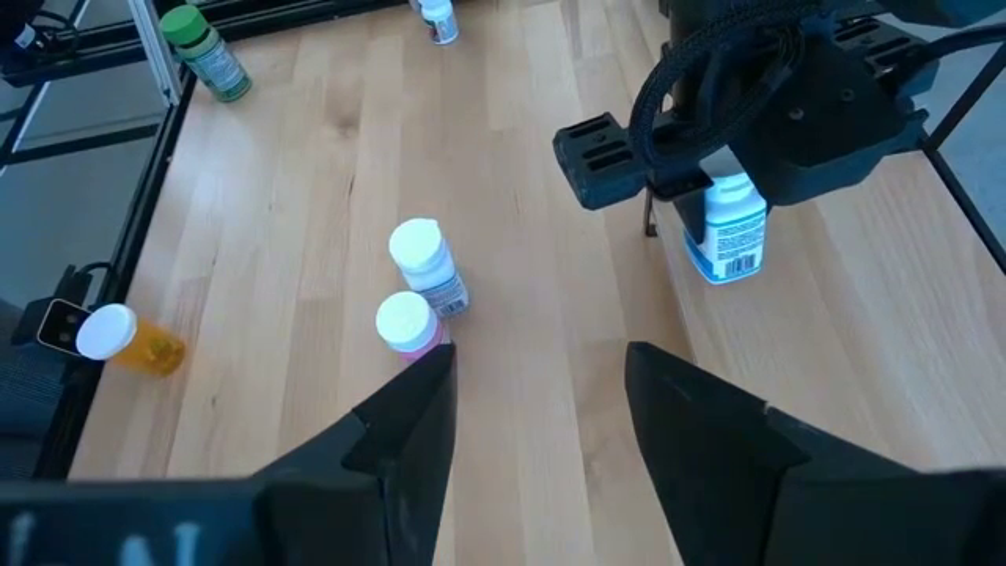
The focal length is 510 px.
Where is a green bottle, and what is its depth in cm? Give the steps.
Location: (197, 41)
Edge pixels: (189, 66), (222, 41)
Apparent span = sqrt((222 - 189)**2 + (66 - 41)**2) = 41 px
True span ~ 4.6 cm
Distance = focal length * true span / apparent span = 510 * 4.6 / 41 = 57.2 cm
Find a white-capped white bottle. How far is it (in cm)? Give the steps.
Location: (417, 244)
Edge pixels: (405, 280), (452, 257)
Apparent span = sqrt((452 - 405)**2 + (280 - 257)**2) = 52 px
True span ~ 3.7 cm
Distance = focal length * true span / apparent span = 510 * 3.7 / 52 = 36.3 cm
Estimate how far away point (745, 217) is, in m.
0.292
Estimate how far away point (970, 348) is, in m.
0.298
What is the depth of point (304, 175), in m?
0.533
